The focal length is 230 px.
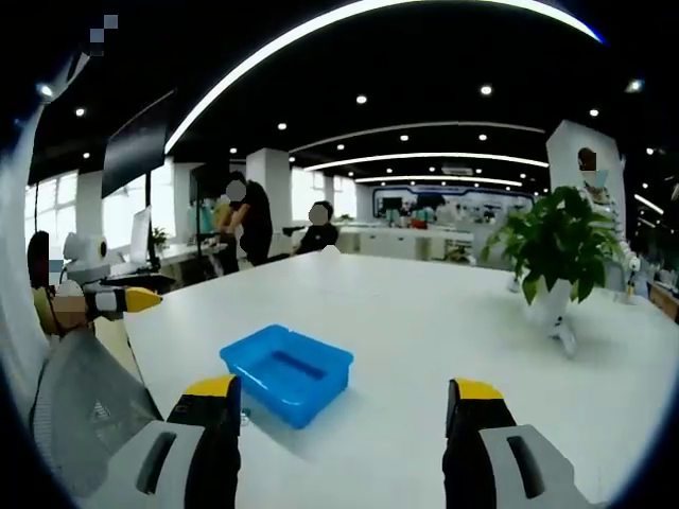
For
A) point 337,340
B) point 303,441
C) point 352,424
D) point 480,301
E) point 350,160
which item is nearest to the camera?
point 303,441

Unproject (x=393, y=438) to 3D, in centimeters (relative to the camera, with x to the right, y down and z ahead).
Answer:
(5.7, 19.1, 19.9)

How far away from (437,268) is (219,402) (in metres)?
0.998

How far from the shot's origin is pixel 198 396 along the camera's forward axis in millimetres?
100

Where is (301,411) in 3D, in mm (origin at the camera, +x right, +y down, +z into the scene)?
(-45, 154, 207)

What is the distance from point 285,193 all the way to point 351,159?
1869 mm

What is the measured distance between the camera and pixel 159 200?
9.407 feet

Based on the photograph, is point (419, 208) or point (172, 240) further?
point (419, 208)

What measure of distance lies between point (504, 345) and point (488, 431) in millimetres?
378

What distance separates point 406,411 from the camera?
9.38 inches

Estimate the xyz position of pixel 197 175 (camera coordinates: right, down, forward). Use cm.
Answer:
(-126.1, -83.2, 152.3)

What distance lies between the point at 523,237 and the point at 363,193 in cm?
525.4

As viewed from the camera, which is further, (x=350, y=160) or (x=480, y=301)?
(x=350, y=160)

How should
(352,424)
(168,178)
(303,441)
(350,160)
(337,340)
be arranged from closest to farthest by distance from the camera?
(303,441)
(352,424)
(337,340)
(168,178)
(350,160)

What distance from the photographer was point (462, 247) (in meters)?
4.272

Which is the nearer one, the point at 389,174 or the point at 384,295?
the point at 384,295

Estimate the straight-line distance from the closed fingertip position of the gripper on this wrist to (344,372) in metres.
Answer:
0.163

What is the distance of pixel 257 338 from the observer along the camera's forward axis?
1.127ft

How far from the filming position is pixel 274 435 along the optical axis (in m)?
0.202

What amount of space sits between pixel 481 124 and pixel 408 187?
8.466 feet

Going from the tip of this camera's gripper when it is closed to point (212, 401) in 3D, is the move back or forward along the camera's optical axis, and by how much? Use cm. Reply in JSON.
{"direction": "back", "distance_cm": 2.8}

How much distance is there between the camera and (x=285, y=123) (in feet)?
9.898

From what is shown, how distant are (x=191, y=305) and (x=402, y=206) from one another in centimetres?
518.7

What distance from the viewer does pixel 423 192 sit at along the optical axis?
4.999 m

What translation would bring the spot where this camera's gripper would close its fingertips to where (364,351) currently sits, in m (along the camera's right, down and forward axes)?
(0.035, 0.083, 0.259)

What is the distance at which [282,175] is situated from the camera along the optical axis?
379.2cm

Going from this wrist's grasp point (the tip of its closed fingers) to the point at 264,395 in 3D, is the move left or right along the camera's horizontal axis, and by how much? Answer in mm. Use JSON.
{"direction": "left", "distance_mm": 99}
